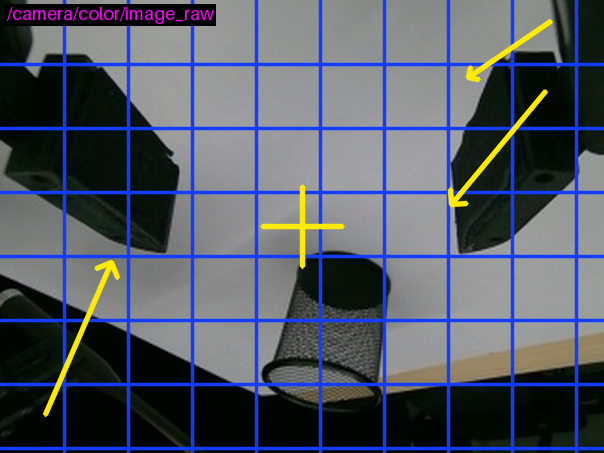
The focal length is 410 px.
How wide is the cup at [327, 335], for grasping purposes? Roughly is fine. Close to 7 centimetres.
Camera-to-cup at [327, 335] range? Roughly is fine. 29 centimetres.
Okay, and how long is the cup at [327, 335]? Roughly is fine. Looks like 13 centimetres.
